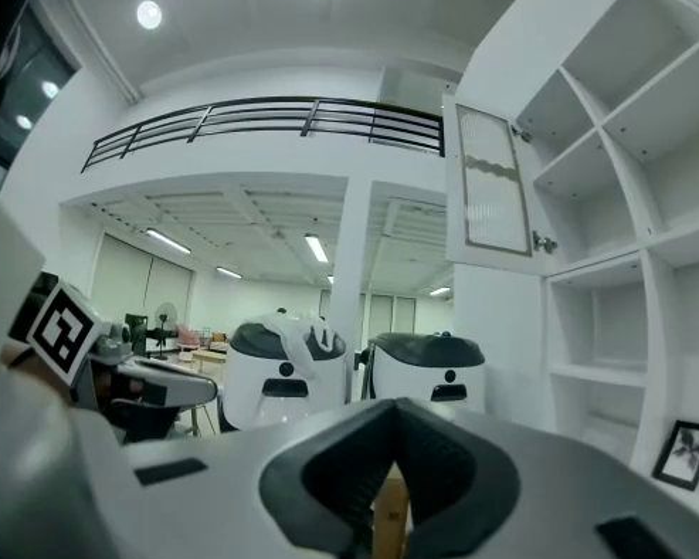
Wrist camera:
How far do you reckon the cabinet door seen at (491,187) is from the spot at pixel (335,319)? Use m. Number only.
1.36

How far do you reckon the spot at pixel (477,151) is from the spot at pixel (243,200)? Use m. Number only.
2.84

How far do you reckon the spot at pixel (491,209) is from the spot at pixel (258,307)? Use m. Number only.
6.60

How far do you reckon the spot at pixel (431,307) is from the spot at pixel (342,281)? Use m. Number only.
4.38

What distance is the spot at pixel (477,151) from the camera at? Use m. Number only.
0.53

